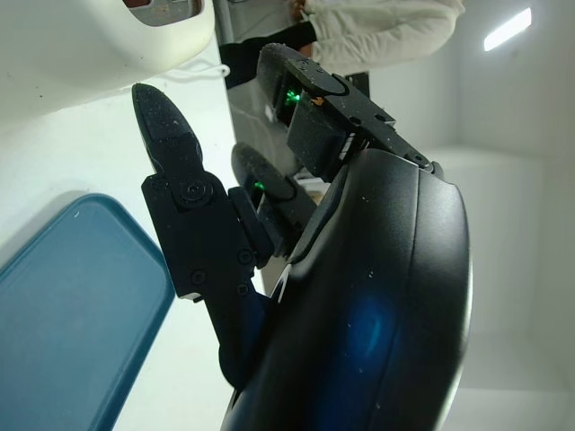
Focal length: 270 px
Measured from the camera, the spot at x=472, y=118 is 3.38 m away.
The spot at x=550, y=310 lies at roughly 3.08 m from the camera.
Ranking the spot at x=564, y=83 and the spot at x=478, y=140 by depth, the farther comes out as the spot at x=478, y=140.
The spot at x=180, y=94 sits 0.39 m from the camera.
